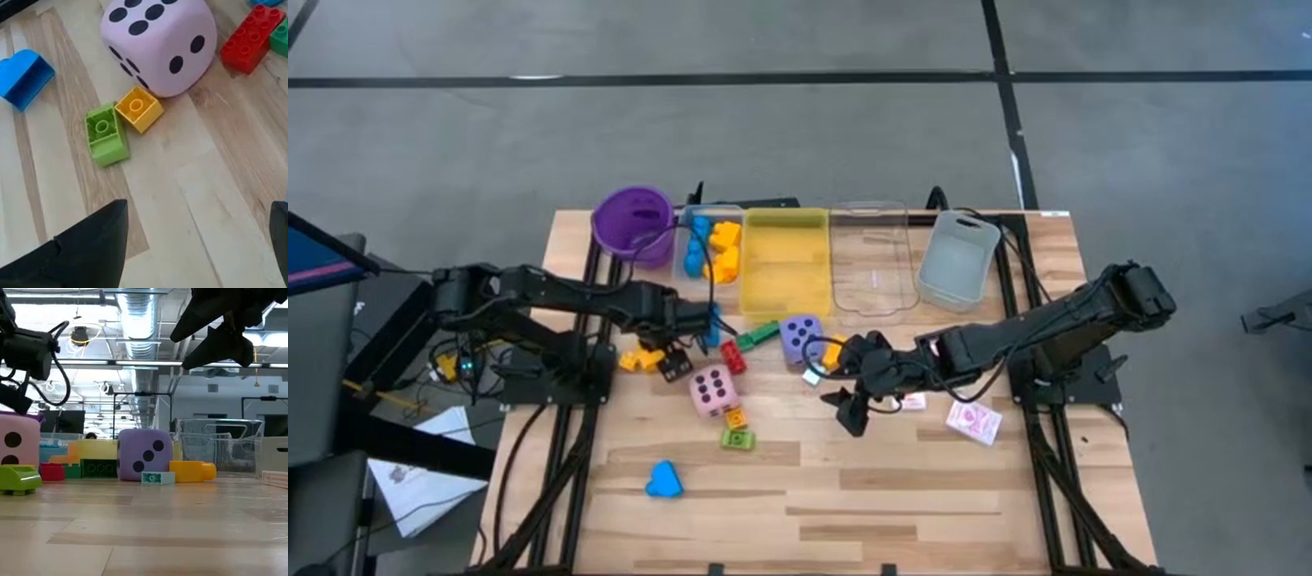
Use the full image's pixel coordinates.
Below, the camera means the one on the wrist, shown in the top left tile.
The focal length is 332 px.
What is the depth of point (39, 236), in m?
0.310
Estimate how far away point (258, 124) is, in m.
0.290
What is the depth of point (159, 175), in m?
0.298
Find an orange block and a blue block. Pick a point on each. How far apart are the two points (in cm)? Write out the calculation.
Orange block: pixel (140, 109), depth ≈ 30.7 cm
Blue block: pixel (22, 76), depth ≈ 36.9 cm
Offset across the image ≈ 14.4 cm
Depth offset = 36.9 - 30.7 = 6.2 cm
Total distance = √(offset across the image² + depth offset²) = √(14.4² + 6.2²) = 15.7 cm
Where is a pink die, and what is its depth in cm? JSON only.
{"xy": [160, 34], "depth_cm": 26.5}
